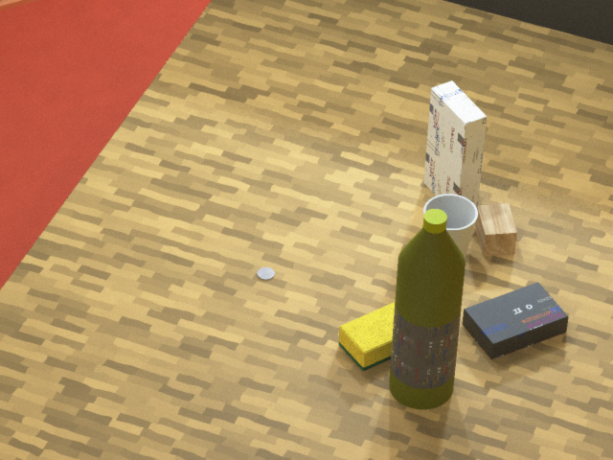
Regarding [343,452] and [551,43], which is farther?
[551,43]

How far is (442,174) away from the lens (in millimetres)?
3747

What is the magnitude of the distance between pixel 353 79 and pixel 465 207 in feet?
1.35

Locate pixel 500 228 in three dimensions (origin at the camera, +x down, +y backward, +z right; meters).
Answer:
(-0.002, -3.678, 0.278)

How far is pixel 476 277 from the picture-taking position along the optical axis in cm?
366.3

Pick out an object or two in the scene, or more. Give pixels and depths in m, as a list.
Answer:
- sponge (369, 337): 3.513 m
- block (495, 230): 3.675 m

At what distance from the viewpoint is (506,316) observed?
355.9 cm

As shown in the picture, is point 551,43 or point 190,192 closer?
point 190,192

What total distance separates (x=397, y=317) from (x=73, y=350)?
18.42 inches

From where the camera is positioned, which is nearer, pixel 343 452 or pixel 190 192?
pixel 343 452

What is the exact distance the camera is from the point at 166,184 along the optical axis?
3793 millimetres

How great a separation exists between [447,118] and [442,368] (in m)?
0.43

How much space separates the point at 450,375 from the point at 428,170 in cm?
44.0

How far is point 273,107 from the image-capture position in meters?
3.93

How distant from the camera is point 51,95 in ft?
16.85

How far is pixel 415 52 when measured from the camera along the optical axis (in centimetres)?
404.5

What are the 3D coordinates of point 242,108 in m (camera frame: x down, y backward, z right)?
(-0.186, -3.928, -0.098)

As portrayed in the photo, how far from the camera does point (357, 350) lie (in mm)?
3505
